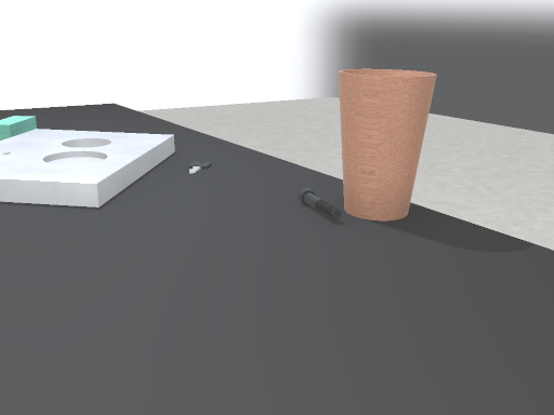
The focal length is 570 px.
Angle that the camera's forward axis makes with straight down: 72 degrees
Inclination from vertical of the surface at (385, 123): 6 degrees
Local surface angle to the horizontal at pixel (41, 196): 90 degrees
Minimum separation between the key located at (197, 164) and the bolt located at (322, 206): 0.130 m
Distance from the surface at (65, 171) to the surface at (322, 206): 0.211 m
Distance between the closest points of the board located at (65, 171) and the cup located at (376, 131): 0.184 m
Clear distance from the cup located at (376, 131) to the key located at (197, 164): 0.160 m
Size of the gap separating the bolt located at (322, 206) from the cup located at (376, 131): 0.014 m
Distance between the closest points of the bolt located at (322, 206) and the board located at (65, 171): 0.150 m
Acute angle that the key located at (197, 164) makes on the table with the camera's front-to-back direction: 11 degrees
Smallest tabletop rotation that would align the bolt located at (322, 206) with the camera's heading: 24 degrees
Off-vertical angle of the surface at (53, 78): 0 degrees
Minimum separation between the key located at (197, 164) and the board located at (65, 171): 0.033 m
